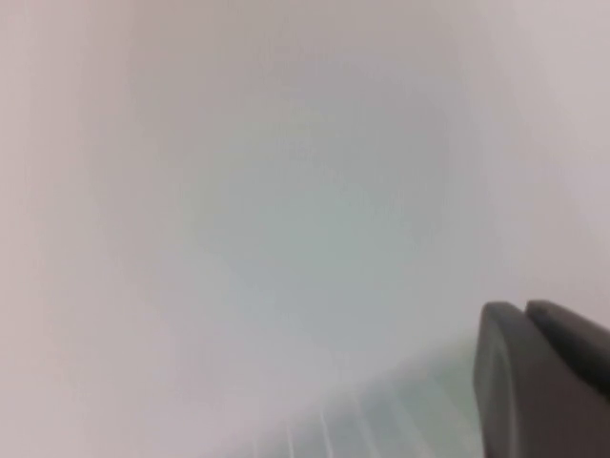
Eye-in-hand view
real distance the point at <192, 145> to the point at <563, 357> (centimeters): 51.6
real distance the point at <114, 384> to the point at <152, 121> (centimeters): 28.9
real distance the point at <80, 445> to the point at <164, 161> (centimeters): 33.5
the point at <114, 384> or the point at <563, 357> in front: point at <563, 357>
front-most of the point at <80, 445>, the point at <164, 161>: point at <164, 161>
depth at the point at <192, 145> (centimeters): 56.2
